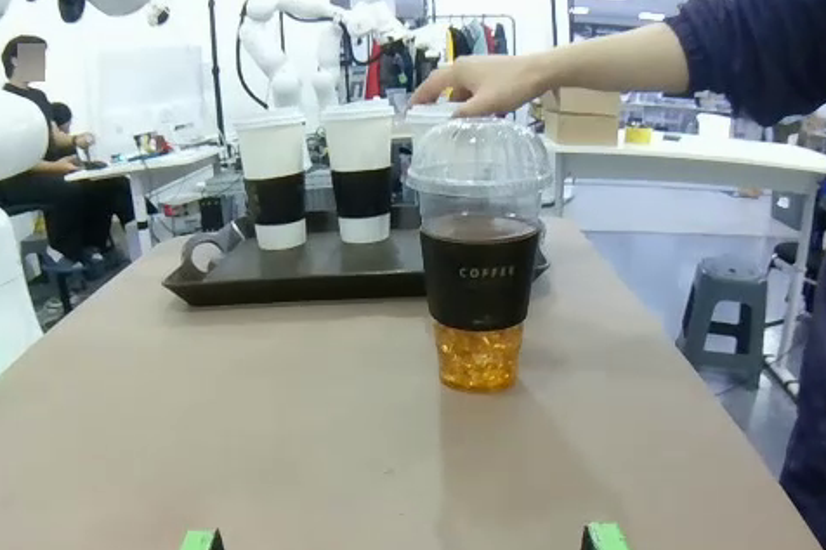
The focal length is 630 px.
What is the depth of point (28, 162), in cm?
72.9
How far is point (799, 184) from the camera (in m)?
1.762
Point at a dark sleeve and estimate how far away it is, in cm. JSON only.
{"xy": [764, 44], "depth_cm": 43.3}
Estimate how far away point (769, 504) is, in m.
0.301
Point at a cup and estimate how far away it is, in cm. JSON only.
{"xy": [269, 139], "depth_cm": 68.8}
